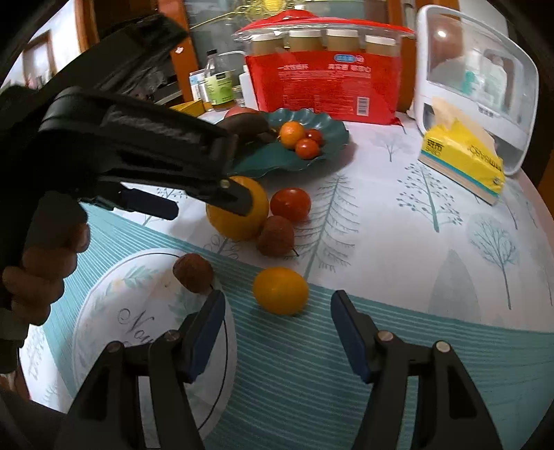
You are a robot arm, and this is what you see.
Can you tell me which is farther away, the surface at x=315, y=271 or the surface at x=158, y=98?
Answer:
the surface at x=158, y=98
Let me know whether the surface at x=257, y=67 is farther from the camera than 0.2 metres. Reply YES or NO.
Answer:
YES
Give me the range from the camera to the surface at x=299, y=210.
Answer:
about 0.179 metres
Camera-to-surface at x=183, y=118 range?
Answer:
about 0.064 metres
